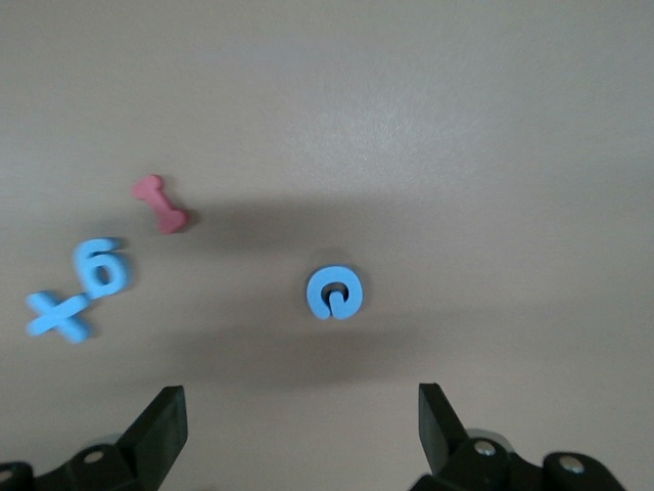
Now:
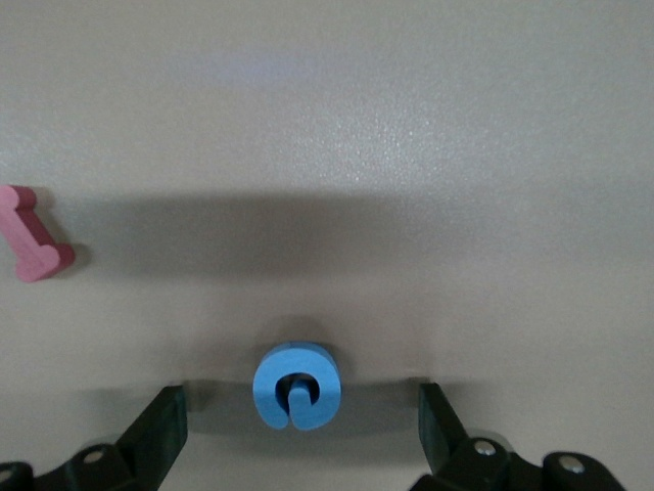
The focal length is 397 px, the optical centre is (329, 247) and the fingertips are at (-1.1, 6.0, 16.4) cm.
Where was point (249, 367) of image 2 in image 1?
[303, 282]
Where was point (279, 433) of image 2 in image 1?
[323, 324]
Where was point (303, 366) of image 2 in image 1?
[338, 278]
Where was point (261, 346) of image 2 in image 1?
[309, 268]
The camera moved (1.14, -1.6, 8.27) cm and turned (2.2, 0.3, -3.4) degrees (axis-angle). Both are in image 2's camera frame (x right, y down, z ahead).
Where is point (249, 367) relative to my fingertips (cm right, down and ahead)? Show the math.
Same point in image 1: (303, 282)
Lens distortion: small
With the camera's turn undone = (303, 282) rotated by (-2.2, -0.3, 3.4) degrees = (298, 296)
Shift in y = 296 - 367 = -71 px
Pixels from centre = 296 - 247 = 49 px
Depth = (focal length * move down - pixels from centre * move ahead) / shift = (397 * (-1.6) - 49 * 8.27) / (-71) = (-635.2 - 405.23) / (-71) = -1040.43 / (-71) = 14.7 cm
Right of the camera = (x - centre x) * depth / focal length = (249 - 329) * 14.7 / 397 = -3.0 cm
Down from the camera = (y - centre y) * depth / focal length = (367 - 247) * 14.7 / 397 = 4.4 cm
Offset = (right, down, depth) - fingertips = (-3.0, 4.4, 14.7) - (-1.1, 6.0, 16.4) = (-1.9, -1.6, -1.7) cm
Between the fingers? maybe
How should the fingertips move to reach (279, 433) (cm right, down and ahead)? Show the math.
Same point in image 1: (323, 324)
Lens distortion: small
With the camera's turn undone = (323, 324) rotated by (-2.2, -0.3, 3.4) degrees = (316, 339)
Shift in y = 339 - 433 = -94 px
Pixels from centre = 339 - 247 = 92 px
Depth = (focal length * move down - pixels from centre * move ahead) / shift = (397 * (-1.6) - 92 * 8.27) / (-94) = (-635.2 - 760.84) / (-94) = -1396.04 / (-94) = 14.9 cm
Right of the camera = (x - centre x) * depth / focal length = (279 - 329) * 14.9 / 397 = -1.9 cm
Down from the camera = (y - centre y) * depth / focal length = (433 - 247) * 14.9 / 397 = 7.0 cm
Offset = (right, down, depth) - fingertips = (-1.9, 7.0, 14.9) - (-1.1, 6.0, 16.4) = (-0.8, 1.0, -1.5) cm
Between the fingers? yes
